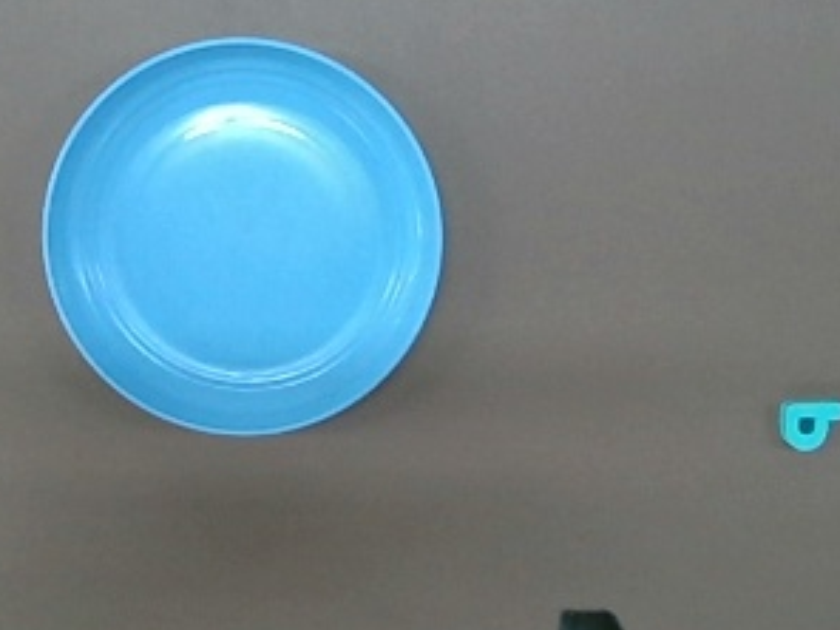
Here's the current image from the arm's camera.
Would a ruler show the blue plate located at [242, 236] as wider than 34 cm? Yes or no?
no
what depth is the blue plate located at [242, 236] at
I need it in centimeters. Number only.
56.1
